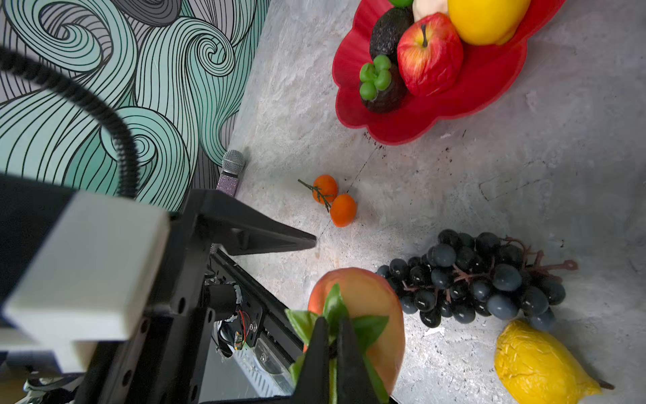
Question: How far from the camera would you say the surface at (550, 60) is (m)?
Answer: 0.221 m

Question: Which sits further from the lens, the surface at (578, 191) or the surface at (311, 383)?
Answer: the surface at (578, 191)

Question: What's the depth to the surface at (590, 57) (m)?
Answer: 0.203 m

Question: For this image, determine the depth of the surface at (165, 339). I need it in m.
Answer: 0.124 m

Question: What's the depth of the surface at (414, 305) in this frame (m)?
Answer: 0.211 m

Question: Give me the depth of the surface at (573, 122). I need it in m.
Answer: 0.202 m

